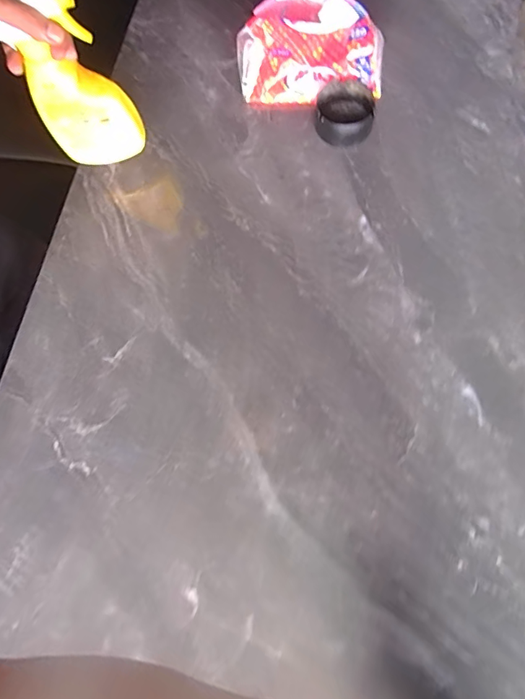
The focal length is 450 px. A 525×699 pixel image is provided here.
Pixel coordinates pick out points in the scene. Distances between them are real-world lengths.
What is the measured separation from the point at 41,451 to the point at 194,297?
8.69 inches

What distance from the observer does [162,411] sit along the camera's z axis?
0.53 metres

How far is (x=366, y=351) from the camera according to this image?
514mm

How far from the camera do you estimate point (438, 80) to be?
54.3 cm

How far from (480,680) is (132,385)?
416 millimetres

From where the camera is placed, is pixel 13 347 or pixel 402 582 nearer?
pixel 402 582

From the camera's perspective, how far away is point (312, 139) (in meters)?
0.56

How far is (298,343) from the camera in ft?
1.72

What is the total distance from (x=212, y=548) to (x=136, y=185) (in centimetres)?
42.6

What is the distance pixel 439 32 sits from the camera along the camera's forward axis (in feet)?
1.82

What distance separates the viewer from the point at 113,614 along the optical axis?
509mm

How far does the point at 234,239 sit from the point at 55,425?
280 millimetres

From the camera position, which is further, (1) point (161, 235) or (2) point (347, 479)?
(1) point (161, 235)

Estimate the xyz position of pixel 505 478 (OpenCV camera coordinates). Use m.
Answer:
(0.242, 0.116, 0.483)

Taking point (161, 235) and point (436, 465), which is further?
point (161, 235)

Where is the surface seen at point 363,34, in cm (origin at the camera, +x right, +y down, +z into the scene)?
(12.6, -39.8, 48.2)

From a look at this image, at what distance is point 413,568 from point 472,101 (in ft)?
1.81

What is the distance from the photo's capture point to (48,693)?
1.027 ft

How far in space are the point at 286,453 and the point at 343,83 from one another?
45.0cm

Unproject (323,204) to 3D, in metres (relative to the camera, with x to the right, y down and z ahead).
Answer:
(0.077, -0.188, 0.541)

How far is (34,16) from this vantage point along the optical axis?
329mm
